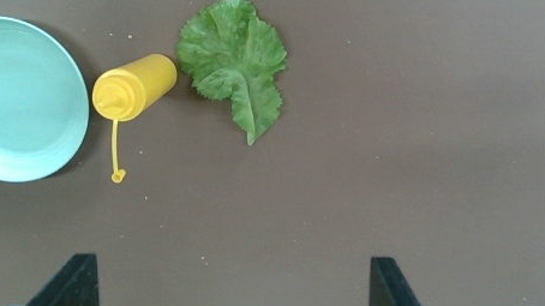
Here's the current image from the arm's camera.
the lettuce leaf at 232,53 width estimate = 14.3 cm.
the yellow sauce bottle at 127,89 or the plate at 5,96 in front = The yellow sauce bottle.
